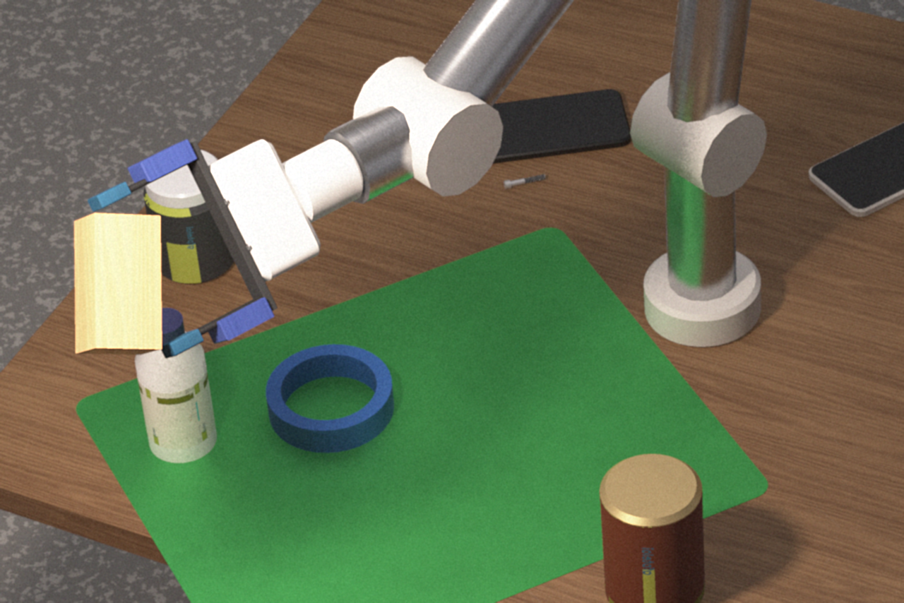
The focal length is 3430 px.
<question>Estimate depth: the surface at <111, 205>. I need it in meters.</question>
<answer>3.90 m</answer>
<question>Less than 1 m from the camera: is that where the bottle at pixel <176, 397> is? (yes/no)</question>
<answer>No</answer>
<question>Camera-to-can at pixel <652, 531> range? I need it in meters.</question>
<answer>2.45 m</answer>
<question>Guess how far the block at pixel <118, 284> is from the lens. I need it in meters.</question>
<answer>2.26 m</answer>
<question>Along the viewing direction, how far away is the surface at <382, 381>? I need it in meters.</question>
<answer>2.70 m</answer>
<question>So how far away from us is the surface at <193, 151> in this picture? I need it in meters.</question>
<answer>2.30 m</answer>
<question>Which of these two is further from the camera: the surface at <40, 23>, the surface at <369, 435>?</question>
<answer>The surface at <40, 23></answer>
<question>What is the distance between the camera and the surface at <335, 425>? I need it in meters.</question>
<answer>2.67 m</answer>
